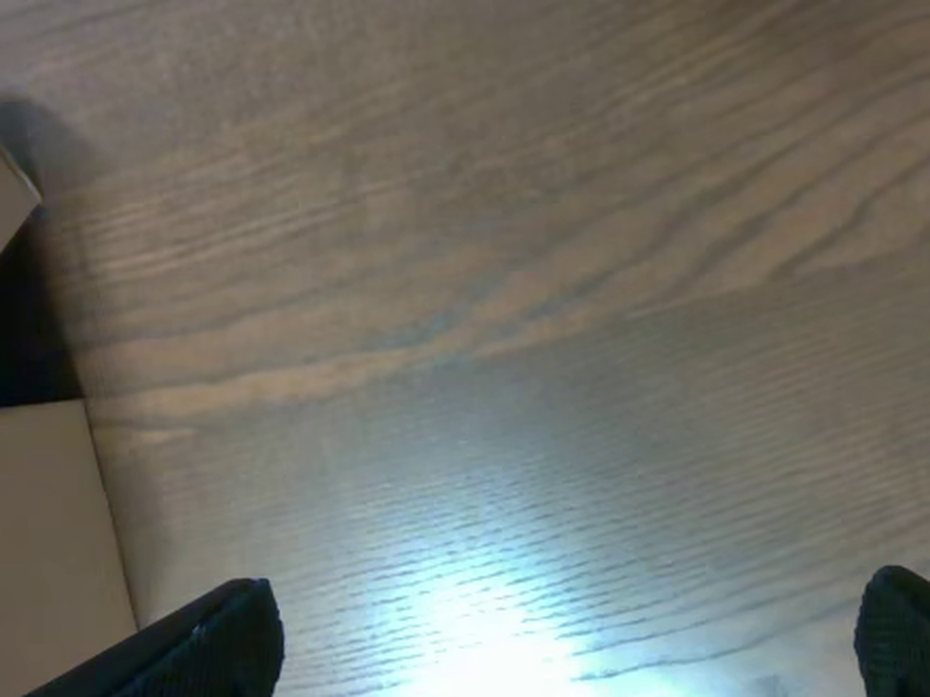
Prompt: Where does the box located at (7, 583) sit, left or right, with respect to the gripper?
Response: left

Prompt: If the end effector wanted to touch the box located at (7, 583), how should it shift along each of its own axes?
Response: left 9.0 inches, down 4.7 inches, forward 5.7 inches

